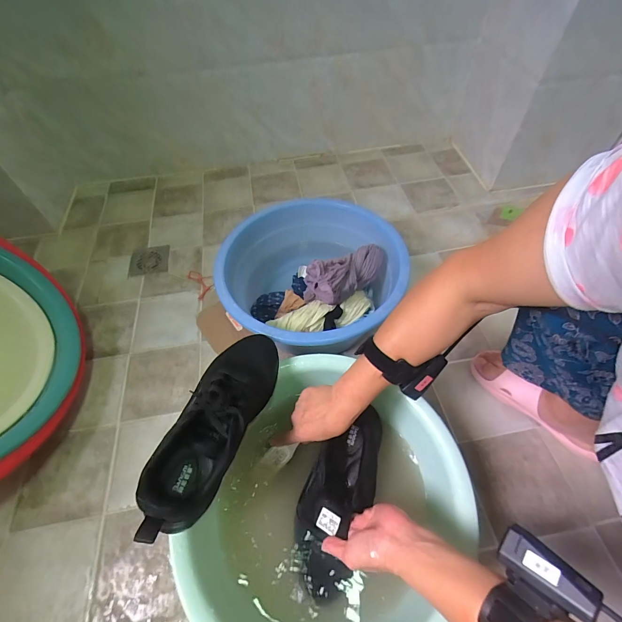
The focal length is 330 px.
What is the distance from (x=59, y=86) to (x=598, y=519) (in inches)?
57.40

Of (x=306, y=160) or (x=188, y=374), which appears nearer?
(x=188, y=374)

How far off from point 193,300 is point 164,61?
24.76 inches

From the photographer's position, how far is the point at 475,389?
25.41 inches

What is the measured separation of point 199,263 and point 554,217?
31.62 inches

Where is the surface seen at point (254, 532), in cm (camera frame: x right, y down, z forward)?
(-8.3, 32.3, 48.5)

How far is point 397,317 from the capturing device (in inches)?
15.39

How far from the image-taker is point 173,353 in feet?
2.343

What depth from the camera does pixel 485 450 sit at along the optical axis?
581 mm

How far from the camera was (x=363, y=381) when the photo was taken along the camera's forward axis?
412 mm

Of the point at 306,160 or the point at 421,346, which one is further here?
the point at 306,160

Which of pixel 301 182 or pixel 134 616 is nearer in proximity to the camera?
pixel 134 616

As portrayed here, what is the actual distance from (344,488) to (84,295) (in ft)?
2.453

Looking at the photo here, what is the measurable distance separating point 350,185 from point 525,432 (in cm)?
79.5

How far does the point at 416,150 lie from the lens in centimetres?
118.1

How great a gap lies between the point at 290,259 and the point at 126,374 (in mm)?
440

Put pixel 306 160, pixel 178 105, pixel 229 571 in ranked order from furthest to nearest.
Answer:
pixel 306 160
pixel 178 105
pixel 229 571

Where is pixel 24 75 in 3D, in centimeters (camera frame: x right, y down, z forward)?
(-75.7, -62.0, 87.6)

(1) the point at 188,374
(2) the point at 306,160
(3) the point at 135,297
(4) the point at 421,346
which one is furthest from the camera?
(2) the point at 306,160

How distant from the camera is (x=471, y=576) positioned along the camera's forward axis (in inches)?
11.98

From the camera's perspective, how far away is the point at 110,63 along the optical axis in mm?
878

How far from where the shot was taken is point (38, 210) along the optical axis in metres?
0.893

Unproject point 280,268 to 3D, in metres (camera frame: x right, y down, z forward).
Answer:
(-0.075, -0.104, 0.809)
